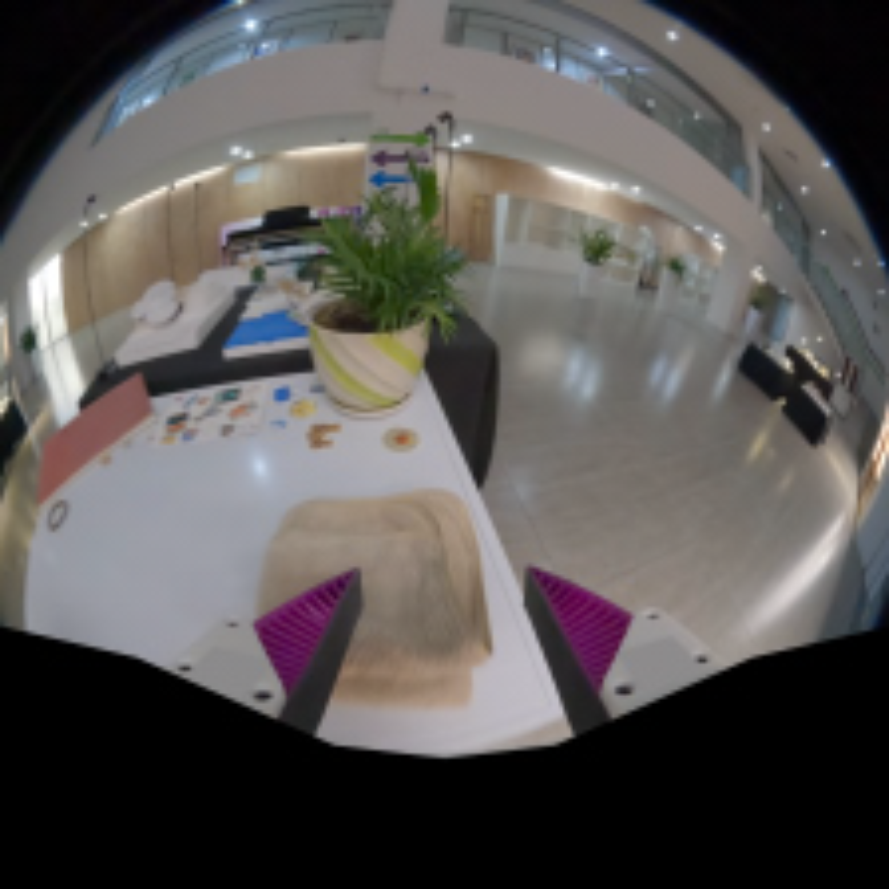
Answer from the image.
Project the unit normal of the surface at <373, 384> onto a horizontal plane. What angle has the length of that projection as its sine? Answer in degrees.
roughly 79 degrees
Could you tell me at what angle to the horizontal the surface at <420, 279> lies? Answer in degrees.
roughly 80 degrees
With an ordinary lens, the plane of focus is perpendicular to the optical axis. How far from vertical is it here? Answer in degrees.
roughly 40 degrees
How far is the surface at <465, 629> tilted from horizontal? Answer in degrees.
roughly 7 degrees
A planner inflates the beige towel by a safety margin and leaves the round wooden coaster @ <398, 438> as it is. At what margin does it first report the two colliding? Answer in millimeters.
roughly 104 mm
